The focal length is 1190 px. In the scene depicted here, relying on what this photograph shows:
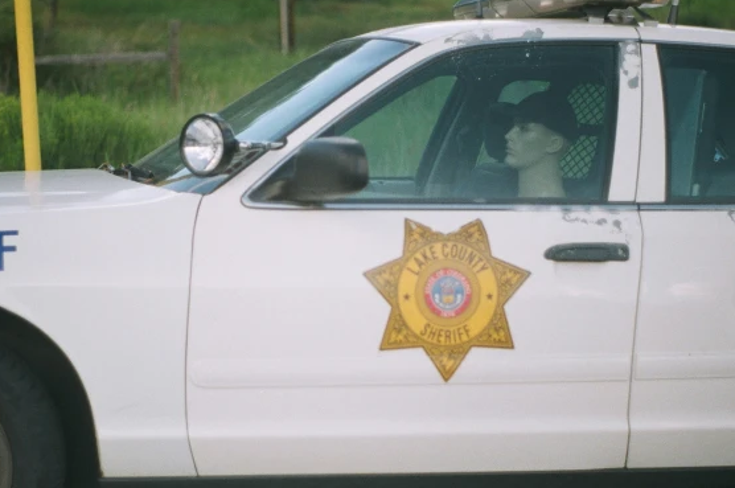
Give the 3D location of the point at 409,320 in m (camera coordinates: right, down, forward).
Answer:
(0.11, 0.21, 3.29)

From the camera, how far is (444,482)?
3.44m

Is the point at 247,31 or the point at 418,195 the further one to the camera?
the point at 247,31

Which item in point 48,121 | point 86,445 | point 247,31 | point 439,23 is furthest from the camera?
point 247,31

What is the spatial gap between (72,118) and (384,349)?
669 centimetres

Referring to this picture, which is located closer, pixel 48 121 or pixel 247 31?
pixel 48 121

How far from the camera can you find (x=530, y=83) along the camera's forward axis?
3.69 metres

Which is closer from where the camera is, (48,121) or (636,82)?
(636,82)

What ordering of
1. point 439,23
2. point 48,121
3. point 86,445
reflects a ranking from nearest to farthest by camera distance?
point 86,445, point 439,23, point 48,121

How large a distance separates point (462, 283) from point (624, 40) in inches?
37.8

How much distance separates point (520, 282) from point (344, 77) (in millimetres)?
810

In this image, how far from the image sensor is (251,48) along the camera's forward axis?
17.8 meters

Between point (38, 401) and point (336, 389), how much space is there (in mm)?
814

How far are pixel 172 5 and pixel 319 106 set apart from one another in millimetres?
18250

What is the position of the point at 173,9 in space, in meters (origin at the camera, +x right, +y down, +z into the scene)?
(-3.41, -4.12, 20.73)

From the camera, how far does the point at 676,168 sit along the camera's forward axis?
357 centimetres

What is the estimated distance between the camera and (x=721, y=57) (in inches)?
147

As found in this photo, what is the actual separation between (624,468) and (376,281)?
95 cm

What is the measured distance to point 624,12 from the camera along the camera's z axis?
3855mm

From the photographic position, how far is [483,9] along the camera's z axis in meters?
4.56

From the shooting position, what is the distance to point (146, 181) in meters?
3.66

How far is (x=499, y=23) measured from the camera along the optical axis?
147 inches

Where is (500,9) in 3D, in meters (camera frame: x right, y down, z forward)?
(0.49, -0.87, 4.43)
